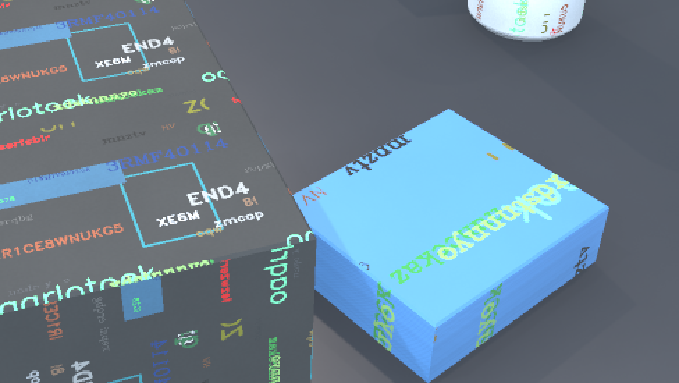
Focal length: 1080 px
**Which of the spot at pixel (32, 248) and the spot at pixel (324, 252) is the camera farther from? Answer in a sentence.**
The spot at pixel (324, 252) is more distant.

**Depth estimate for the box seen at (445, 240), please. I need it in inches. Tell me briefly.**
Close to 14.0 inches.

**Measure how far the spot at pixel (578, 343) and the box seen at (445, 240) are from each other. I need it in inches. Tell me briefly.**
Estimated: 2.2 inches.

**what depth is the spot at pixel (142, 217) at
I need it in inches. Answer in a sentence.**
Its depth is about 10.1 inches.

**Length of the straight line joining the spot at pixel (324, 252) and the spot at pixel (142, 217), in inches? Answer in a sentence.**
The distance is about 4.3 inches.

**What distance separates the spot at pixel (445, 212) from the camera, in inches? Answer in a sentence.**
It's about 14.4 inches away.

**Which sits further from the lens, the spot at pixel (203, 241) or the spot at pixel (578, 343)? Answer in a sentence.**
My answer is the spot at pixel (578, 343).

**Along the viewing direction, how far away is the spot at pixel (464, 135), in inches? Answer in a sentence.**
The depth is 15.6 inches.

